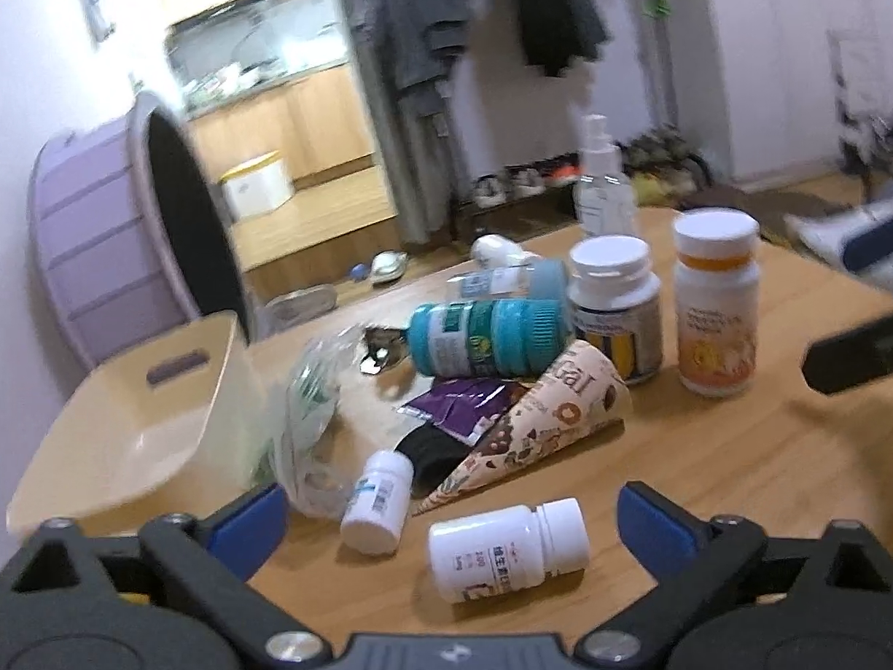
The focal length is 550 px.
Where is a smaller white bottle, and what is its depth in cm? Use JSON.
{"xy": [376, 501], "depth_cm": 23.4}
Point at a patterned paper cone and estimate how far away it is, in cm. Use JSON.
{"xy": [532, 432], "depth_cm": 25.6}
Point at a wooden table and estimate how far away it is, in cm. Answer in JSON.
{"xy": [787, 491], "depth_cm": 20.5}
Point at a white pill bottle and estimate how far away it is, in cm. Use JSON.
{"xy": [503, 555], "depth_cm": 19.3}
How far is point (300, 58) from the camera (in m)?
3.346
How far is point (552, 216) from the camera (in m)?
2.130
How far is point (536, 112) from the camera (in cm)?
201.8
